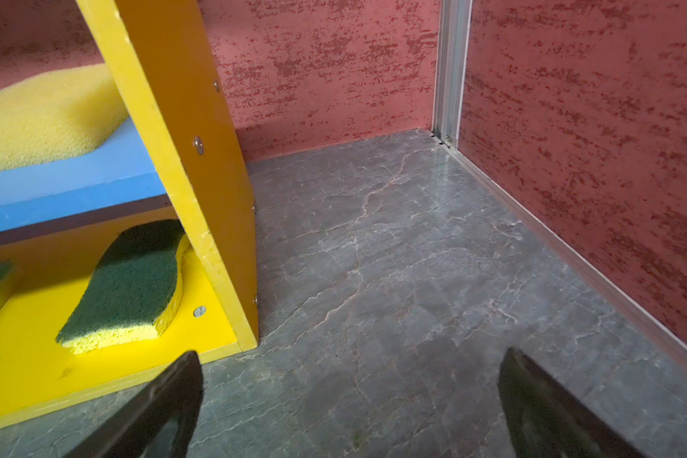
Sideways distance, fingertips to the green sponge at pixel (126, 309) in cm? Leave out the unit. Positive means right. Answer: -15.6
Compute the distance along the gripper's forward axis from the finger tips to the green sponge at pixel (126, 309). Use cm. Leave out the unit. Answer: 10.2
